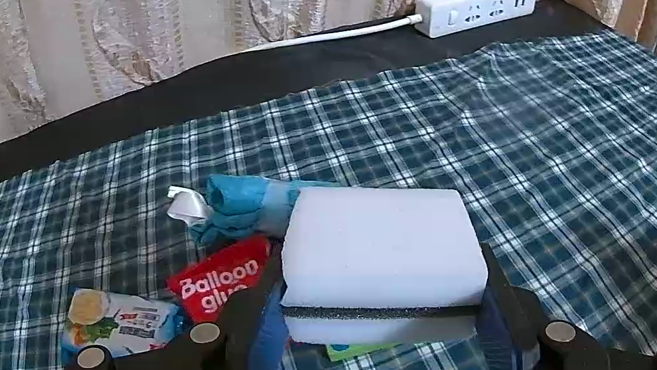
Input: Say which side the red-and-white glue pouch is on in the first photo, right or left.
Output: Left.
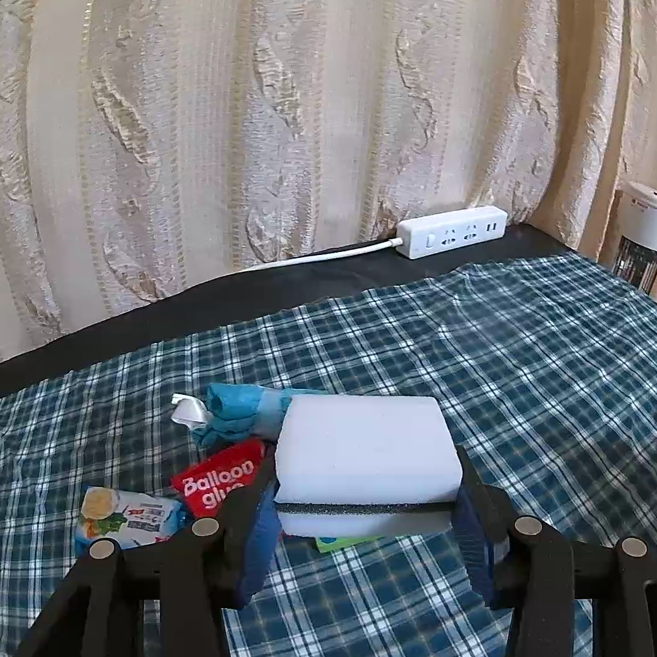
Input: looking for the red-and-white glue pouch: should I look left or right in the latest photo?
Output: Left.
